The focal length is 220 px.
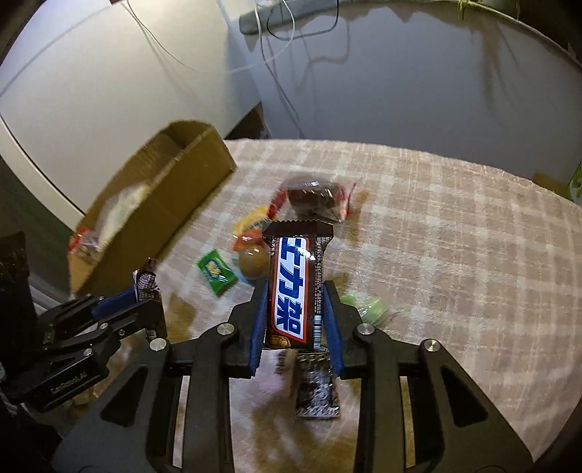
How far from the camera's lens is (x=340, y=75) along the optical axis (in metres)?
0.50

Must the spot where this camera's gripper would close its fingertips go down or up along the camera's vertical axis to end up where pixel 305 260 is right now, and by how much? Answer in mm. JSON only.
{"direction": "up", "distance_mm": 21}

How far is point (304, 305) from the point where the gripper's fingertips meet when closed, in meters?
0.02

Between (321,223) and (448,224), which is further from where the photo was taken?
(448,224)

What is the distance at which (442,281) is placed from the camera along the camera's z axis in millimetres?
135

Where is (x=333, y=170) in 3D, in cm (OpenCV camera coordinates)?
(4.1, -6.1, 22.1)

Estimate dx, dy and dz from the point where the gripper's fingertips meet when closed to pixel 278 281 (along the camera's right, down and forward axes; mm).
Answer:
(-8, -11, -17)

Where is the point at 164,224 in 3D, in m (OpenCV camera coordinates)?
(-0.140, -0.007, 0.217)

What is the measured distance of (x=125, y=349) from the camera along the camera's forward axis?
0.539ft

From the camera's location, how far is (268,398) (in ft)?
0.40

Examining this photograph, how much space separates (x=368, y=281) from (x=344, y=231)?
1.83 inches

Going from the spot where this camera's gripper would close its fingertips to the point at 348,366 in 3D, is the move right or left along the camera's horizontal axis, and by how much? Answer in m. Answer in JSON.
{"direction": "right", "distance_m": 0.018}

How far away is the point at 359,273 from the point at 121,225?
0.22 meters

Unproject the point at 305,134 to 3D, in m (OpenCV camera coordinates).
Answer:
(0.045, -0.343, 0.753)

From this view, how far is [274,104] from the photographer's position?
68.9 centimetres

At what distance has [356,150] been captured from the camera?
0.750 ft

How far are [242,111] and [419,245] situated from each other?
67.0 cm

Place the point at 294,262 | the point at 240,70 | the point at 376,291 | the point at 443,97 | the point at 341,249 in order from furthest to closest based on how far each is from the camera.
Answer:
the point at 240,70, the point at 443,97, the point at 341,249, the point at 376,291, the point at 294,262

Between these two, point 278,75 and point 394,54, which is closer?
point 394,54

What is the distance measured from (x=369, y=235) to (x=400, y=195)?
52 millimetres

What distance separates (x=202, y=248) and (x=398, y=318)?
186 millimetres

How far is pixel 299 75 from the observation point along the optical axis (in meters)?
0.55

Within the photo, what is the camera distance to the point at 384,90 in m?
0.48

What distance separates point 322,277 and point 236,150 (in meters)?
0.24

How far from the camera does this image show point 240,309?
92 millimetres

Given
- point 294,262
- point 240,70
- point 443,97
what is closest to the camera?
point 294,262

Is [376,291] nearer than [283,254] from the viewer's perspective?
No
